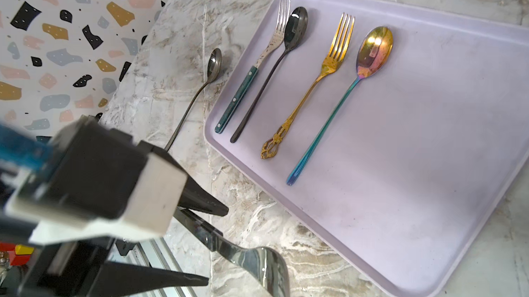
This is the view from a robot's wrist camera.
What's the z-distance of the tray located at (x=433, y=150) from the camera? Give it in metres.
0.245 m
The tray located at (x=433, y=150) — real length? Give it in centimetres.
39.3 cm
